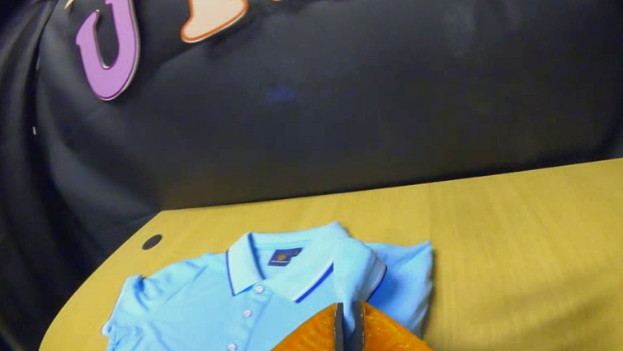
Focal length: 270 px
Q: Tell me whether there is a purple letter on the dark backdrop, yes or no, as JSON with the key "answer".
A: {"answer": "yes"}
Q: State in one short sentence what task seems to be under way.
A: The gripper seems to be folding or handling a piece of clothing.
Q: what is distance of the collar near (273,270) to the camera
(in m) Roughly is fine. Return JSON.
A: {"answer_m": 0.30}
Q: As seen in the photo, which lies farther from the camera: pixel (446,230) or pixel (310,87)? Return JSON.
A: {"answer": "pixel (310,87)"}
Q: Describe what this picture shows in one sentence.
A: A light blue polo shirt lies partly folded on a yellowish wooden table in front of a black covering with colorful letters, with an orange gripper at the bottom edge.
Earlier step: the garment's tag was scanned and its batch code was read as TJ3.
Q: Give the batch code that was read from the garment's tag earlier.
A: TJ3
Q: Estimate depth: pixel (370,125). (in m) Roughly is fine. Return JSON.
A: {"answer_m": 0.35}
